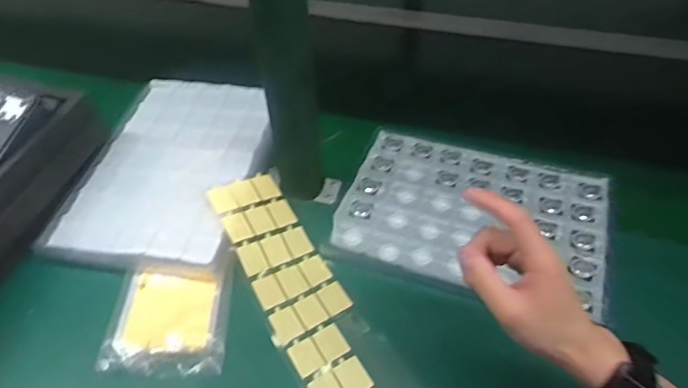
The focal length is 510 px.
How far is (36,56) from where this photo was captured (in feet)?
4.289

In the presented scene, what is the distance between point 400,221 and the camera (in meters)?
0.621

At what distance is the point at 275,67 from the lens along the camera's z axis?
0.506 meters

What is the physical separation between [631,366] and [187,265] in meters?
0.429

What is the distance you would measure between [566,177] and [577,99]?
2.827 ft

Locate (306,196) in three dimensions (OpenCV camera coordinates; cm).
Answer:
(-4.7, 0.4, 63.6)

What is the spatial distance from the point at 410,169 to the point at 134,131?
0.387 metres

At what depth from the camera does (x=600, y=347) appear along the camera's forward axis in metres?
0.376

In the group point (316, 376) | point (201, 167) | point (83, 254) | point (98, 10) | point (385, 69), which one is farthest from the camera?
point (385, 69)

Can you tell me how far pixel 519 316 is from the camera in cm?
37.2

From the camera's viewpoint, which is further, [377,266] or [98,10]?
[98,10]

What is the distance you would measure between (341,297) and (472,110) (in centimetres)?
140.7

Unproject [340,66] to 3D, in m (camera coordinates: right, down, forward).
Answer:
(-0.015, -0.510, 2.035)

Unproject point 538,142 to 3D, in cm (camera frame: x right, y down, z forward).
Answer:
(66.1, -17.6, 173.3)

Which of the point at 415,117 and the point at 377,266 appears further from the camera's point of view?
the point at 415,117

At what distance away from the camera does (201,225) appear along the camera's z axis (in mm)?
594

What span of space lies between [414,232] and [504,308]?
0.784 feet

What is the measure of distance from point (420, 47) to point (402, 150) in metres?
1.045

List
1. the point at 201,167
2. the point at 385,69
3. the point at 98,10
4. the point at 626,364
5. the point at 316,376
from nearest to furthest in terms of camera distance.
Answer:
the point at 626,364 < the point at 316,376 < the point at 201,167 < the point at 98,10 < the point at 385,69

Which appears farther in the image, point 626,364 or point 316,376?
point 316,376

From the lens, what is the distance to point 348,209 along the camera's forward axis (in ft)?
2.066

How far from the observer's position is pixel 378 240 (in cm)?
59.9

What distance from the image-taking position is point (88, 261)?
57.3 cm
